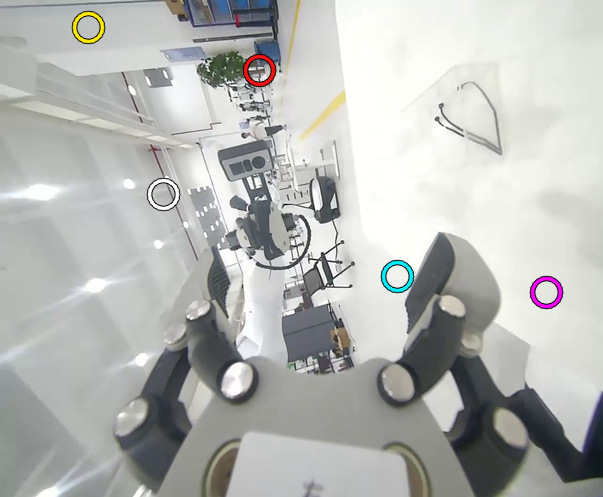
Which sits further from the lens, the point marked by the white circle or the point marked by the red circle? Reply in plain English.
Comparing the point marked by the red circle with the point marked by the white circle, the object at greater depth is the point marked by the white circle.
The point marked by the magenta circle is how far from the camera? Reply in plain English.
The point marked by the magenta circle appears at a camera distance of 0.19m.
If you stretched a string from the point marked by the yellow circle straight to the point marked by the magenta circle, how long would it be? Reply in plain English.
A straight line from the point marked by the yellow circle to the point marked by the magenta circle would be 6.30m long.
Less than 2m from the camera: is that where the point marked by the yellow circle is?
No
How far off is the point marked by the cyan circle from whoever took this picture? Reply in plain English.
From the lens, the point marked by the cyan circle is about 1.86m away.
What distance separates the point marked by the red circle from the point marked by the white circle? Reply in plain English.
From the point marked by the red circle to the point marked by the white circle it is 4.27m.
